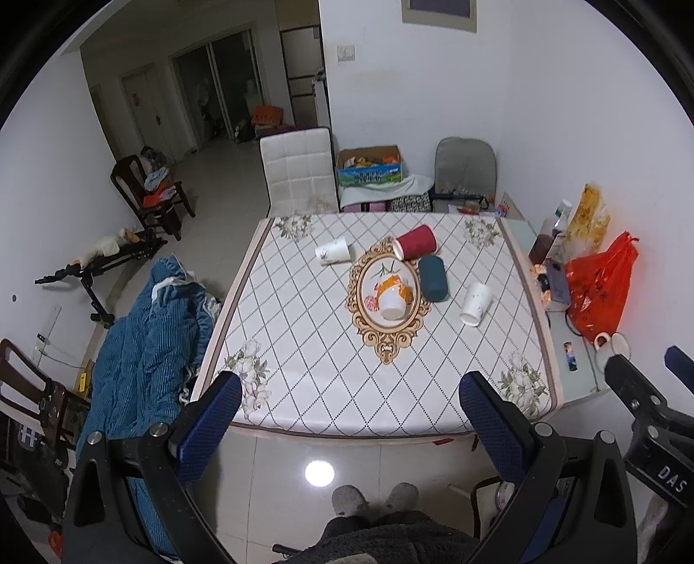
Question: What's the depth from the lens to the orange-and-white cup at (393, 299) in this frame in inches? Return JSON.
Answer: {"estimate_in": 23.3}

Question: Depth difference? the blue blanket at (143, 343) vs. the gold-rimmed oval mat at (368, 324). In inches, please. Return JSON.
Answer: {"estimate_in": 12.3}

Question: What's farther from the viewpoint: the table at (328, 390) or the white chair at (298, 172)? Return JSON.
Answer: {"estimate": "white chair"}

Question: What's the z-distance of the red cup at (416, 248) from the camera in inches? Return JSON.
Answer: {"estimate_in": 27.5}

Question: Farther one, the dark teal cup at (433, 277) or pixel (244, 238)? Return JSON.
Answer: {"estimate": "pixel (244, 238)"}

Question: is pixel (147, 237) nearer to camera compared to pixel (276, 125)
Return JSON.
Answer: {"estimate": true}

